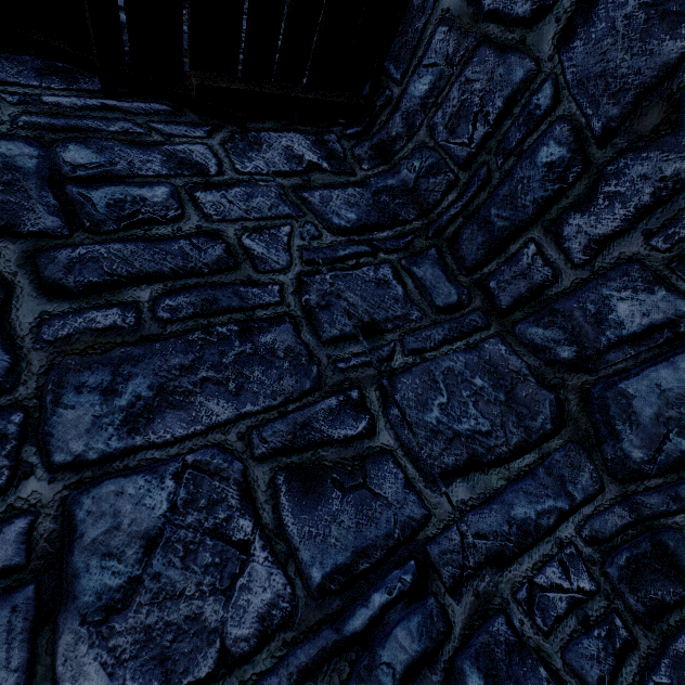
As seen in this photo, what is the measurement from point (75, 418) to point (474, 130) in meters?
2.98

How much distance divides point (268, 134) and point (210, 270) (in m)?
1.56

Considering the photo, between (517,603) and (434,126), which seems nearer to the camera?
(517,603)

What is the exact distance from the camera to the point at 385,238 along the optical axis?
2.76m

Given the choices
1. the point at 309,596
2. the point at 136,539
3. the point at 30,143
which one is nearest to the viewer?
the point at 136,539

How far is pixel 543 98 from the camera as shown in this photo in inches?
82.8

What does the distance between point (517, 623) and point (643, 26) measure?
296cm

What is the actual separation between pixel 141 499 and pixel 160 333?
2.53 feet

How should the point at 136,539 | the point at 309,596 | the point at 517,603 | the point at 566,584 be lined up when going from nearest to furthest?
the point at 136,539
the point at 309,596
the point at 517,603
the point at 566,584

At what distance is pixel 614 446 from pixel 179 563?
8.21 feet

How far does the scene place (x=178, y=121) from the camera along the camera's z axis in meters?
2.57

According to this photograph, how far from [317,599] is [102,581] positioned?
808 mm

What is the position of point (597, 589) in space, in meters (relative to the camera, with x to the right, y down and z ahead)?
(1.41, 1.36, 1.93)

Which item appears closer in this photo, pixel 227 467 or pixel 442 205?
pixel 227 467

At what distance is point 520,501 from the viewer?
6.64 feet

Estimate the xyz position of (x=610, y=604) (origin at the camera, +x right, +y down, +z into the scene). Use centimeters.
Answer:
(147, 143, 191)

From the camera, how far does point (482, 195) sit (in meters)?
2.58

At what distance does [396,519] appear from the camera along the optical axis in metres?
1.72

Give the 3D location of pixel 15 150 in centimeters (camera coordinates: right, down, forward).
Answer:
(-186, -110, 197)

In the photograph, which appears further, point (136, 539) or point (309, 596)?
point (309, 596)

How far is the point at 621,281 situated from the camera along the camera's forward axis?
2010 mm

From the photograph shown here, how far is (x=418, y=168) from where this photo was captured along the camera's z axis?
2939 millimetres

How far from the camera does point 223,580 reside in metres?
1.36
